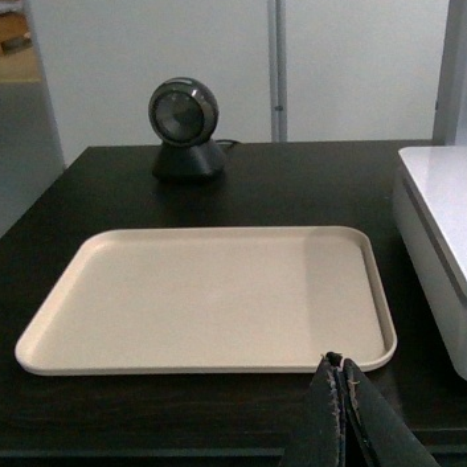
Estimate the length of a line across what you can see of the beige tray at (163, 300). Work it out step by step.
Real size ≈ 30.6 cm
Opposite edges: (44, 302), (384, 298)
Size in pixels = sqrt((384 - 44)^2 + (302 - 298)^2) = 340 px
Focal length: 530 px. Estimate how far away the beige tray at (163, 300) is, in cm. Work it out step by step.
Depth = focal length * real size / size in pixels = 530 * 30.6 / 340 = 47.7 cm
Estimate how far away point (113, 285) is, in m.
0.519
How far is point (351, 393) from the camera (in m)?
0.087
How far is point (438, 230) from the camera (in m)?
0.420
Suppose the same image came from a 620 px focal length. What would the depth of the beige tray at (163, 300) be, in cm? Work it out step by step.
Depth = focal length * real size / size in pixels = 620 * 30.6 / 340 = 55.8 cm
